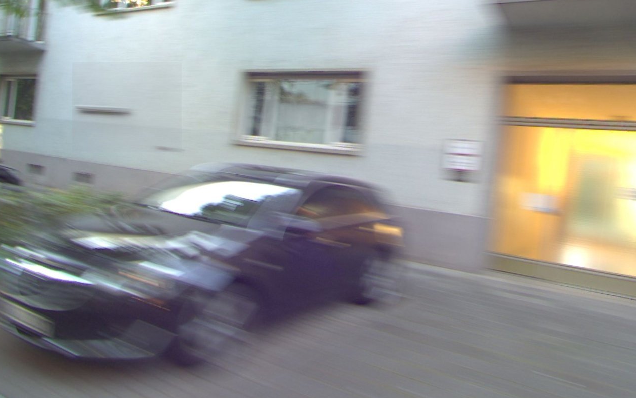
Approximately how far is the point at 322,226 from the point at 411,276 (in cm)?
299

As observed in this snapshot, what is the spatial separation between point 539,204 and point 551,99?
3.99m

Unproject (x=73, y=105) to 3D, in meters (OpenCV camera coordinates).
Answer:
(-6.86, -2.52, 13.99)

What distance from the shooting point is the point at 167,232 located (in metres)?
3.72

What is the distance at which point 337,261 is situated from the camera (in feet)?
16.4

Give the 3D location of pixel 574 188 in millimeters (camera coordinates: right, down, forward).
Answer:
(3913, -146, 7465)

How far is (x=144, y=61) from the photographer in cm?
1244

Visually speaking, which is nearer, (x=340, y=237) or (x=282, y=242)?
(x=282, y=242)

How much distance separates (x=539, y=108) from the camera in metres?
12.0

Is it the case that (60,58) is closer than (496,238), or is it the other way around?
(496,238)

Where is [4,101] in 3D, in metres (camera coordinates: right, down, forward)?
(-10.34, -3.10, 16.50)

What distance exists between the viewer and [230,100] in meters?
10.9

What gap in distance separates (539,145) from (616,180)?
3.88ft

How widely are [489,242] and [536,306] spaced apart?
2.04 metres

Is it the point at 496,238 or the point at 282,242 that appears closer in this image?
the point at 282,242

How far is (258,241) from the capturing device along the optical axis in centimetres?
388

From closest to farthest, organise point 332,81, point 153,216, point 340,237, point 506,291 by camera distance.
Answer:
point 153,216 < point 340,237 < point 506,291 < point 332,81

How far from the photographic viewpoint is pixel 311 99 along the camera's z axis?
10.5 m

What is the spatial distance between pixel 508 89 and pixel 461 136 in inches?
41.2

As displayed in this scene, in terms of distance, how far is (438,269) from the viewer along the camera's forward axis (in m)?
7.98

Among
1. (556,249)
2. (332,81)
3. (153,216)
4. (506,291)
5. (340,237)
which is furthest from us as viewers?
(332,81)

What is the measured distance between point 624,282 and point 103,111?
14.3 metres

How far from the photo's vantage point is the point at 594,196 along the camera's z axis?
24.2 ft
